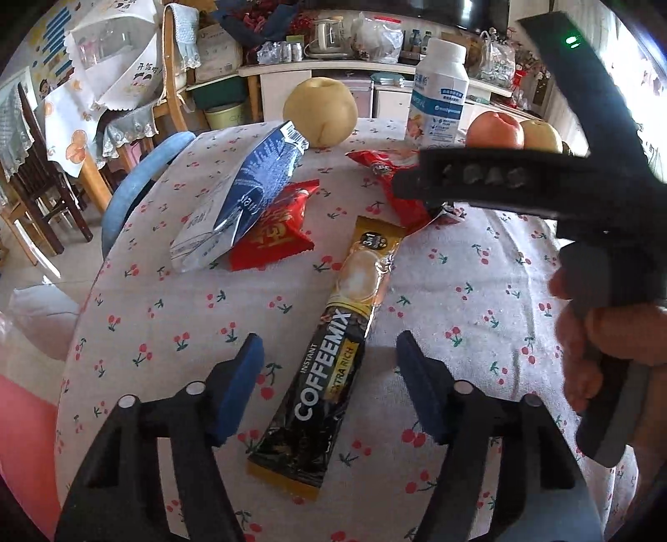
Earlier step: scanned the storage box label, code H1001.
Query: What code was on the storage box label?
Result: The storage box label code was H1001.
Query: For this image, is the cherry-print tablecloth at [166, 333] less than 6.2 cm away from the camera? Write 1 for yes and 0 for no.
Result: 0
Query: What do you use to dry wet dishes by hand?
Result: A dish towel
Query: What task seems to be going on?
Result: Picking up a packet from the table
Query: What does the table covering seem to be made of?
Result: Fabric
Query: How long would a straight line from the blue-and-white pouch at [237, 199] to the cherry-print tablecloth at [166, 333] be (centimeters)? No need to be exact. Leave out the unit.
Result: 9
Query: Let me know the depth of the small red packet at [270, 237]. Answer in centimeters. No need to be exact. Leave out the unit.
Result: 15
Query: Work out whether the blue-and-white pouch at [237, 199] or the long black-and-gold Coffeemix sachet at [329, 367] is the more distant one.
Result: blue-and-white pouch
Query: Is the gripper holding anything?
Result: No, its jaws are open and empty
